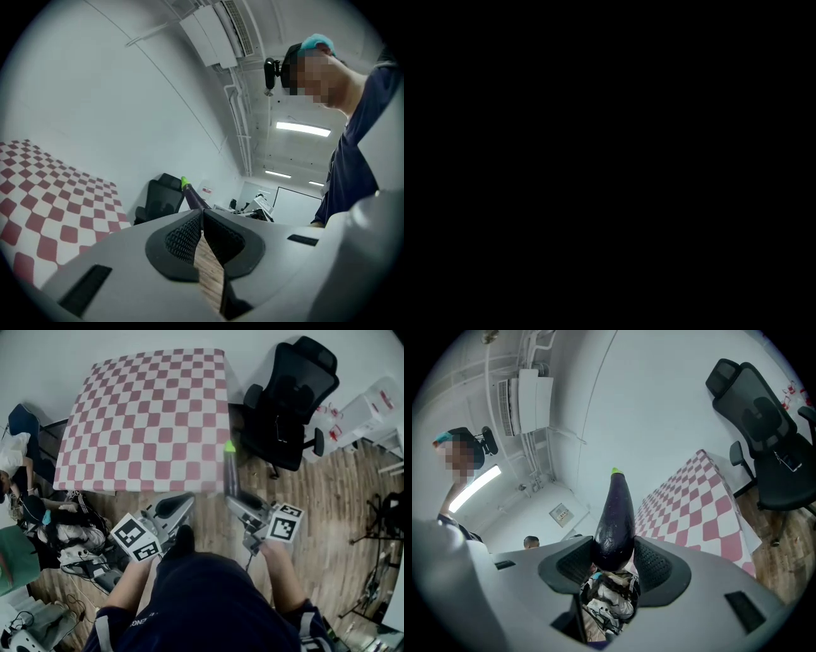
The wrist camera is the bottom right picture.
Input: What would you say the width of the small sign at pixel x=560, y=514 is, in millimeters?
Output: 330 millimeters.
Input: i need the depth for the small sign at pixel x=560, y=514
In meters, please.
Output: 1.726 meters.
